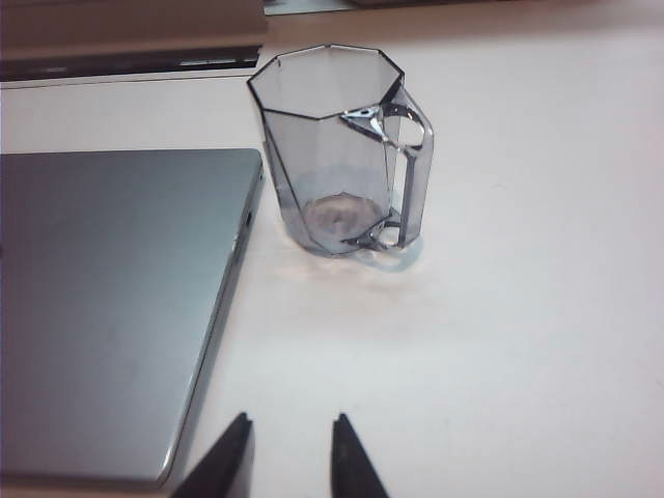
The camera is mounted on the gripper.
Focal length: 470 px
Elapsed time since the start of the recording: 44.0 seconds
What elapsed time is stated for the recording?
44.0 seconds

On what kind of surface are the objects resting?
A plain, pale tabletop

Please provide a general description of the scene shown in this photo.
A transparent, grey-tinted mug with an angular rim and a handle stands on a pale surface. To its left lies a flat grey device that resembles a closed laptop, and the tips of a dark gripper are visible at the bottom edge. A brownish object is partly visible at the upper left.

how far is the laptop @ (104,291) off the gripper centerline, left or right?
12.3 cm left.

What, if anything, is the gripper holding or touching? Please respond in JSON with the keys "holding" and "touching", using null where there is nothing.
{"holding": null, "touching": null}

